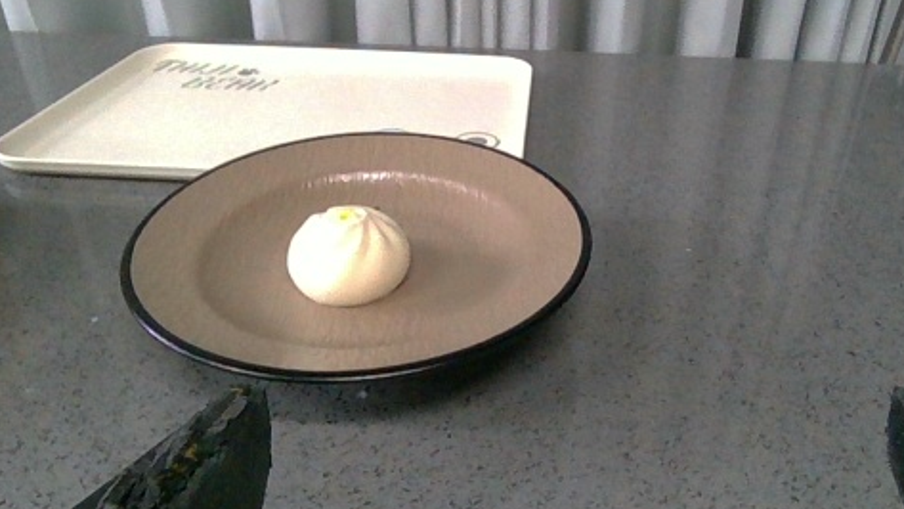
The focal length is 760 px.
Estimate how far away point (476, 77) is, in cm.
69.3
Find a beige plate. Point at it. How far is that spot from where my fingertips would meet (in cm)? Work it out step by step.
Where the fingertips would meet: at (561, 408), depth ≈ 10.0 cm
Beige plate: at (497, 236), depth ≈ 40.0 cm
Forward = object depth - fingertip depth = 40.0 - 10.0 = 30.0 cm
Right of the fingertips ≈ -1.0 cm
Down from the fingertips ≈ -2.3 cm
Total distance = sqrt(forward^2 + right^2 + down^2) = sqrt(30.0^2 + (-1.0)^2 + (-2.3)^2) = 30.1 cm
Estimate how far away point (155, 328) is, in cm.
29.8
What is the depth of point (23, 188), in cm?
50.2
